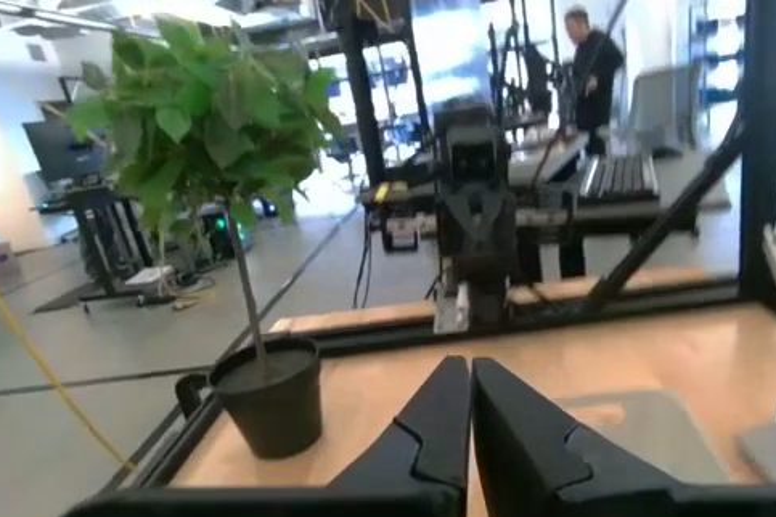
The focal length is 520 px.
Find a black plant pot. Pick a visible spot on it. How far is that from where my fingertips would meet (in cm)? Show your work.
Where the fingertips would meet: pixel (473, 384), depth: about 11.0 cm
Black plant pot: pixel (269, 402), depth: about 51.4 cm
Ahead = object depth - fingertip depth = 51.4 - 11.0 = 40.4 cm
Right of the fingertips: about -16.4 cm
Down from the fingertips: about 8.8 cm
Distance = sqrt(ahead^2 + right^2 + down^2) = sqrt(40.4^2 + (-16.4)^2 + 8.8^2) = 44.5 cm
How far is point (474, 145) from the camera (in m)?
0.489
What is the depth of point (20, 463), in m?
2.295
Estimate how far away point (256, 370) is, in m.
0.581
